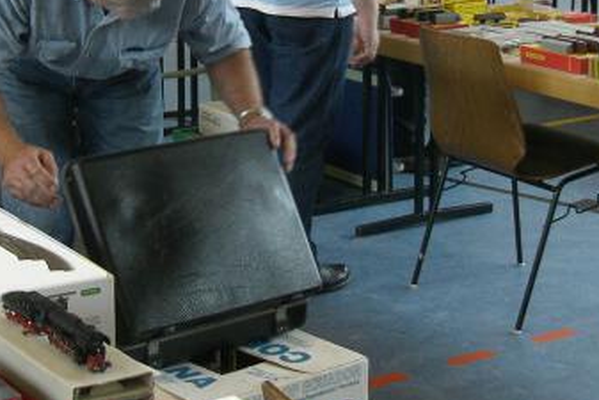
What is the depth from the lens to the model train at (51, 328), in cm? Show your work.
Edge pixels: (3, 295), (109, 361)
Physical span parallel to the image plane ≈ 15.8 cm
Span in pixels = √((109 − 3)² + (361 − 295)²) = 125 px
Focal length ≈ 1560 px
Distance = focal length × physical span ÷ span in pixels = 1560 × 15.8 ÷ 125 = 197.2 cm
